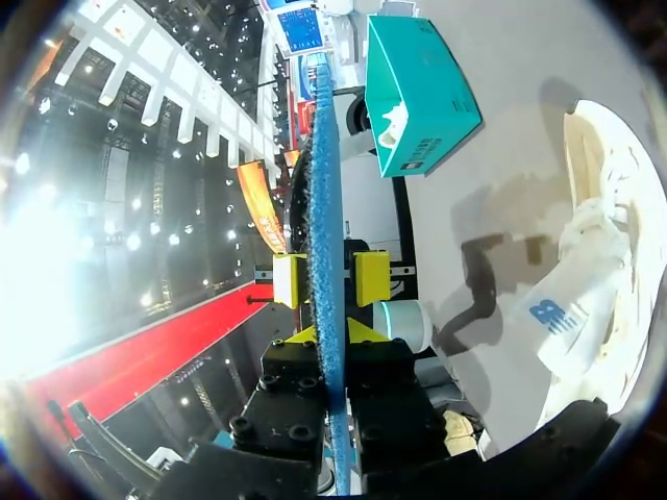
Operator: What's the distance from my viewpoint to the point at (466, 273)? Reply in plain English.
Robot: Its depth is about 1.4 feet.
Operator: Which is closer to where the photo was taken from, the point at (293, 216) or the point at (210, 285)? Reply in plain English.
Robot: The point at (293, 216) is closest.
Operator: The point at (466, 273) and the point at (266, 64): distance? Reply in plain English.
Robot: Somewhere around 31.6 feet.
